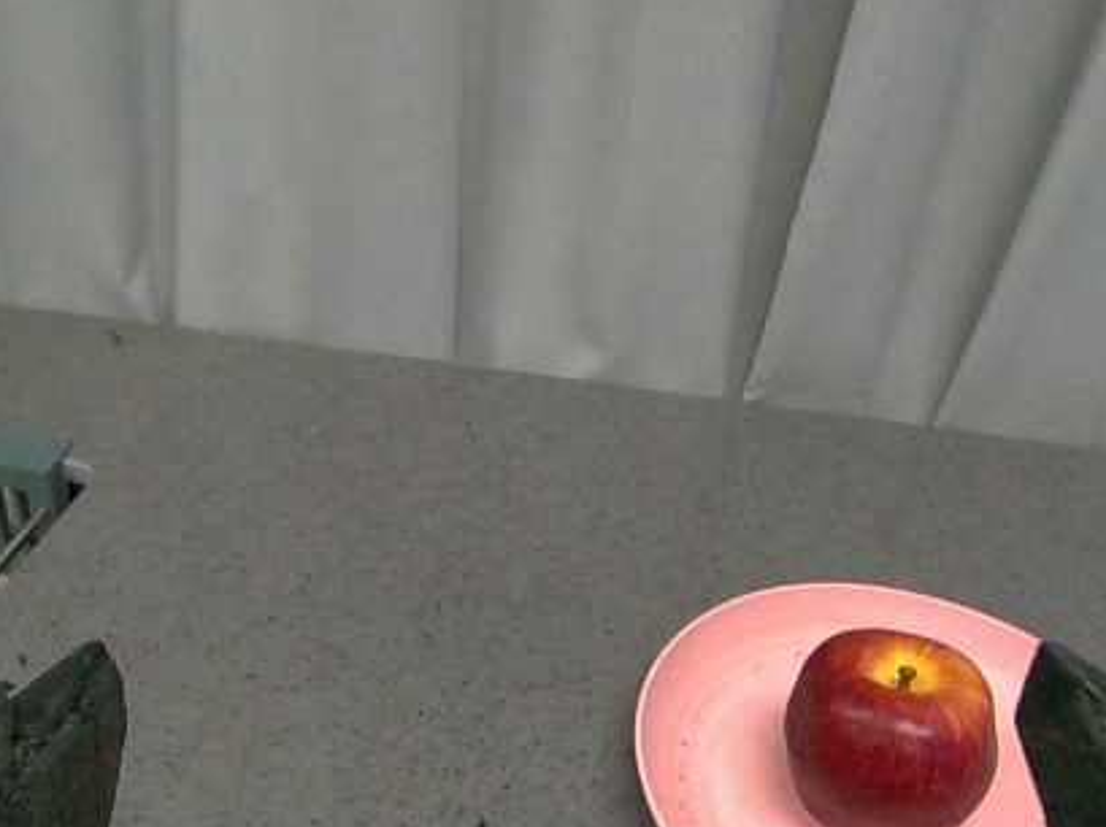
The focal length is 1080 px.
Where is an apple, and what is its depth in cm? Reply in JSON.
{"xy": [891, 720], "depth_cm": 38.8}
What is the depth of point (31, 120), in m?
0.726
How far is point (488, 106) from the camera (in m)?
0.670
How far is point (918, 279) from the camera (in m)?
0.670
